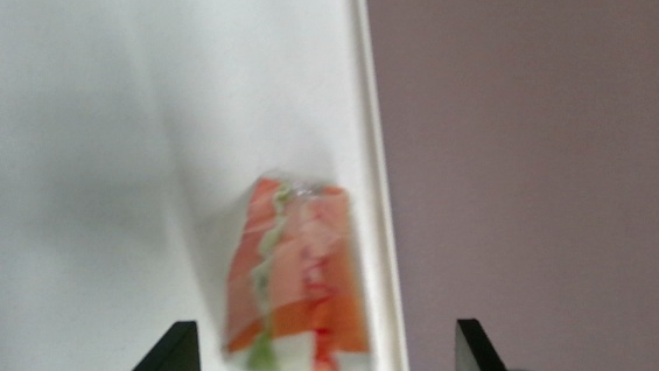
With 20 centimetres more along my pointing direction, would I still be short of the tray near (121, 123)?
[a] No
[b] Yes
a
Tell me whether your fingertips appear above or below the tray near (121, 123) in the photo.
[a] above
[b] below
b
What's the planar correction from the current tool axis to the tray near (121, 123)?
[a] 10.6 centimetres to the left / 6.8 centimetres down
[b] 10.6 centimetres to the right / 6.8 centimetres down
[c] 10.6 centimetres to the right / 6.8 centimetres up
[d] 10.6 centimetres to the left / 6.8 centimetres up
d
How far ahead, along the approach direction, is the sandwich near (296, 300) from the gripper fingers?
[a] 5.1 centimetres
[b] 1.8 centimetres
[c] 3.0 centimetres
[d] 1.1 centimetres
c
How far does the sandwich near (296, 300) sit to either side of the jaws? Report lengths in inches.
0.6 inches to the left
